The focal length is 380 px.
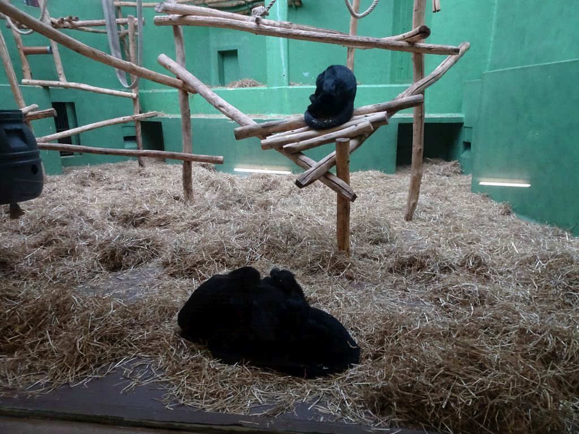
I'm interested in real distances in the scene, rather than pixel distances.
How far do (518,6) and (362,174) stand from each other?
3084 millimetres

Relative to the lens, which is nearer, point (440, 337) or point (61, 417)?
point (61, 417)

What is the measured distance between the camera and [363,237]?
3.69 meters

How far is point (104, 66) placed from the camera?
26.7 ft

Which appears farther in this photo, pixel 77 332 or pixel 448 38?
pixel 448 38

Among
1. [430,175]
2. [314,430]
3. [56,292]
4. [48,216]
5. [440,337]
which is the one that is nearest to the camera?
[314,430]

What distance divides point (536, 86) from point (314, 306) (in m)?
3.60

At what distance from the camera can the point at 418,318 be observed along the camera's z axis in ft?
7.68

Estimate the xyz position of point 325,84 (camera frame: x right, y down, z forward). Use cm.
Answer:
(29, -106, 306)

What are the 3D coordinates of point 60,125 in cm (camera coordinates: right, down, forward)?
(-452, -181, 757)

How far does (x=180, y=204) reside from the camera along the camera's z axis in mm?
4801

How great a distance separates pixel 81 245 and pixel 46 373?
168 centimetres

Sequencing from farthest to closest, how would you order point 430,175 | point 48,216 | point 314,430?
point 430,175
point 48,216
point 314,430

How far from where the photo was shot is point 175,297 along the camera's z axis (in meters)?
2.56

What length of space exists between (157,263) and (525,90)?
14.2ft

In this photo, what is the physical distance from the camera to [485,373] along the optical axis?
1.69 m

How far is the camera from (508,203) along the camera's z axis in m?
4.61

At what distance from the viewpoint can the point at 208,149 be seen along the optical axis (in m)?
7.34

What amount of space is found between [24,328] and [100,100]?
689 centimetres

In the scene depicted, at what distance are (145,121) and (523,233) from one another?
772cm

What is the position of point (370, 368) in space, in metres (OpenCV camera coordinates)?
(0.40, 0.74, 1.87)

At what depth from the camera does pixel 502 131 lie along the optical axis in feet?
15.5

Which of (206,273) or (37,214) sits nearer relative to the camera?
(206,273)
